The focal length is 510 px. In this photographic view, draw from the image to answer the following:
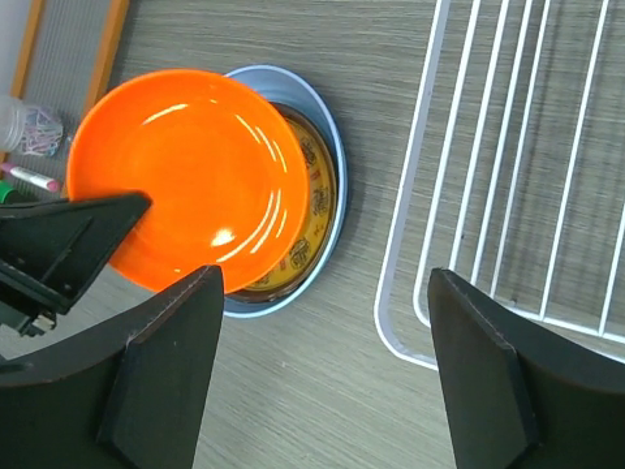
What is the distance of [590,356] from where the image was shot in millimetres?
82

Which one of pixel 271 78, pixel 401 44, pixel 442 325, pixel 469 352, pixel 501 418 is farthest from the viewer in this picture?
pixel 271 78

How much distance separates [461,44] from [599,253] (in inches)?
6.37

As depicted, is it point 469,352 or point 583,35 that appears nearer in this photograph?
point 469,352

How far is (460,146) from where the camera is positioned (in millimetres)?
334

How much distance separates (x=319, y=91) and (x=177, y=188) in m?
0.138

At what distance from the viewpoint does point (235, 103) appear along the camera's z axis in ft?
1.075

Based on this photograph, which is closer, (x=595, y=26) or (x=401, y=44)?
(x=595, y=26)

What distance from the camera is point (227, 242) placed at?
35.5 centimetres

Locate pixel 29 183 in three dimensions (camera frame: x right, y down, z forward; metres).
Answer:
(-0.325, -0.059, 0.593)

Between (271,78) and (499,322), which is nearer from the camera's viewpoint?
(499,322)

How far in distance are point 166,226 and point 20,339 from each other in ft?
1.370

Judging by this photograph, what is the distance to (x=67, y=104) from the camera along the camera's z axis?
1.941 ft

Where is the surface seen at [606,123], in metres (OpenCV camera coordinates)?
(0.170, -0.064, 0.285)

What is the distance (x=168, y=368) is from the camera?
0.104 m

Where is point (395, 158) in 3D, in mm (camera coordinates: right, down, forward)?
(59, -54, 361)

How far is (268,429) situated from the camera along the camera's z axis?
1.359 ft

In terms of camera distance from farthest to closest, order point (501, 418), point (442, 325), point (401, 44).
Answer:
point (401, 44) > point (442, 325) > point (501, 418)

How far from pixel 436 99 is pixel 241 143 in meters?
0.137

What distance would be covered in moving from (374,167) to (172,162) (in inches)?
5.55

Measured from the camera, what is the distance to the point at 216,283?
0.472 ft

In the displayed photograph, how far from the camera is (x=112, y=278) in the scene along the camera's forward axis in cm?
54.1

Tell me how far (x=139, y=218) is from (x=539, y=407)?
30.5cm
